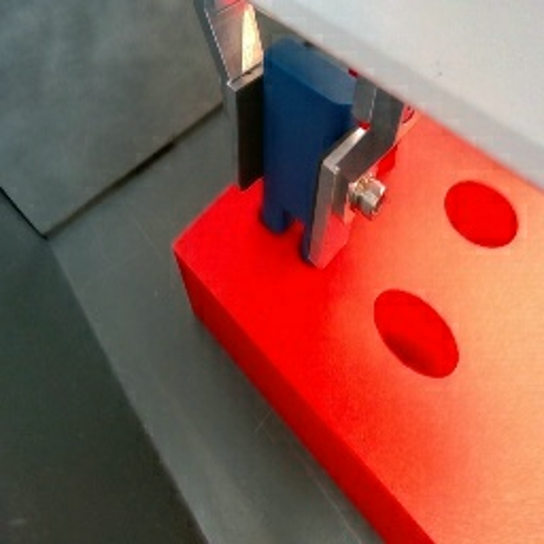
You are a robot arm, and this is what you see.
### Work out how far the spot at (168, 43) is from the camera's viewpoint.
0.274m.

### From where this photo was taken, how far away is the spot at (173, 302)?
0.215m.

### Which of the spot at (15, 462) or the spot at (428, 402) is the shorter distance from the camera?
The spot at (15, 462).

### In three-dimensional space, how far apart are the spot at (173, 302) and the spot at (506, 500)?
0.181m.

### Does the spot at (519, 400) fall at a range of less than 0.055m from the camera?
No.

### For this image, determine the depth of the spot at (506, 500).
0.114m.

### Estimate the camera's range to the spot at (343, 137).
0.111m.

